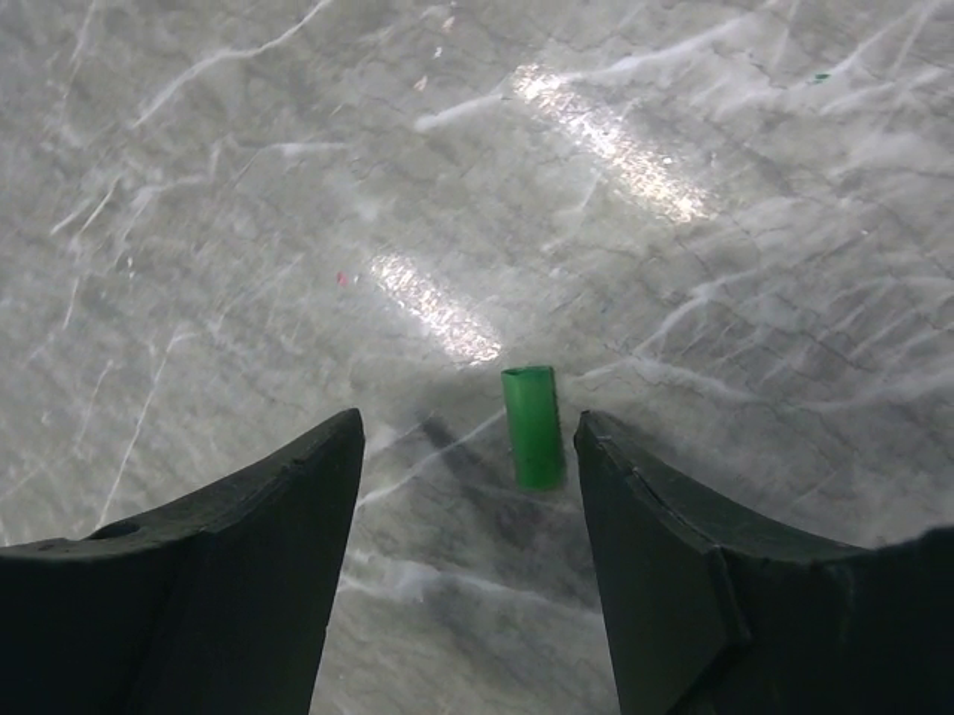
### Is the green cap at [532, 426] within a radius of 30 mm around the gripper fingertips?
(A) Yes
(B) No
(A) Yes

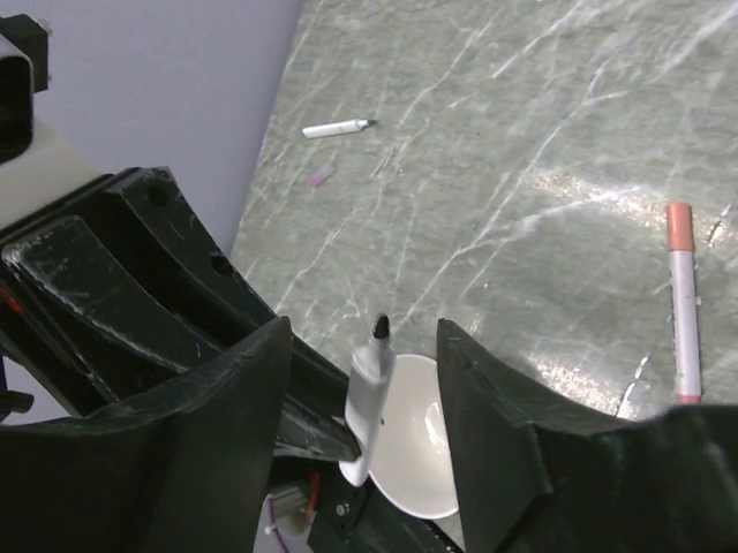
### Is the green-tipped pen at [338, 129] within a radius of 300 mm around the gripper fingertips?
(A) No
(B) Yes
(A) No

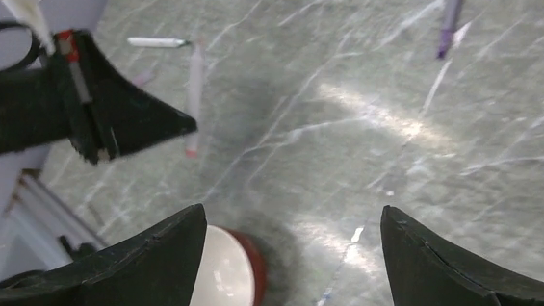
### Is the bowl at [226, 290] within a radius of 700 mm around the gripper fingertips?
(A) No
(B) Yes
(B) Yes

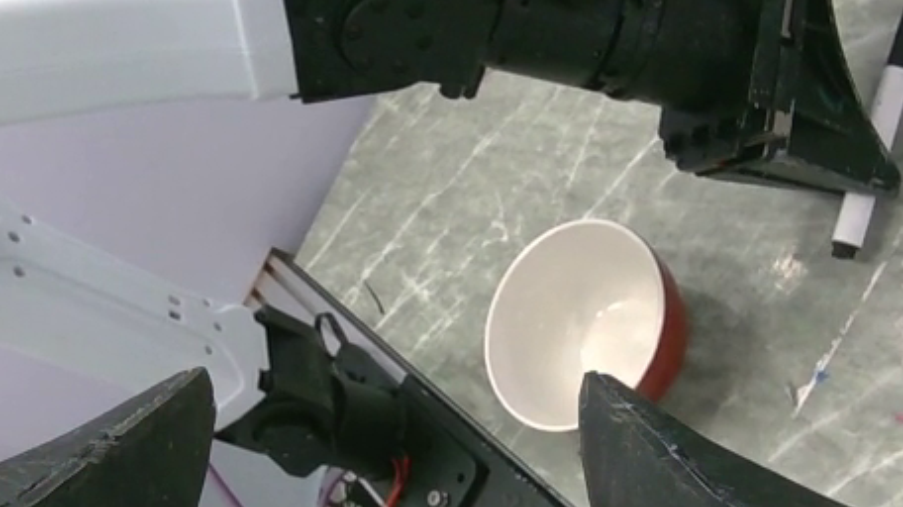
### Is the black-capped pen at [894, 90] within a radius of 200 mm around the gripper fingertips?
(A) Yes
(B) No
(B) No

